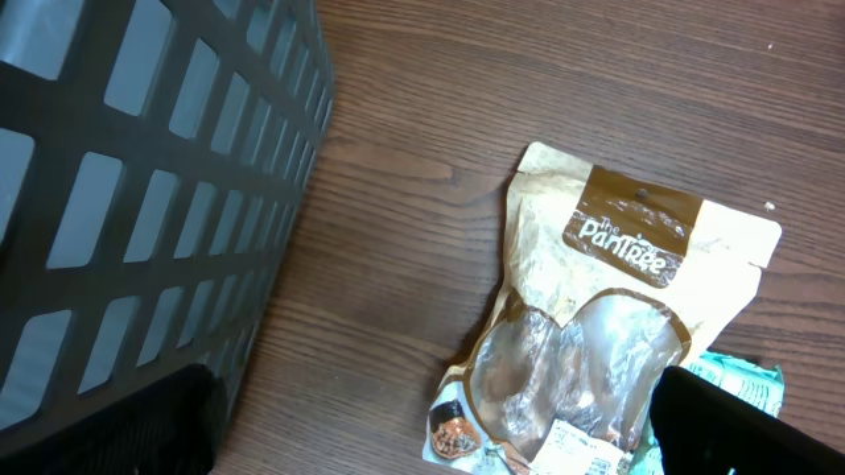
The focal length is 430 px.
Keeping the camera still, which direction would the label have to move to be centred left-to-right in the image? Pick left or right.
(a) left (b) right
(a) left
The snack pouch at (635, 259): move left or right to align with the gripper?
(a) right (b) left
(b) left
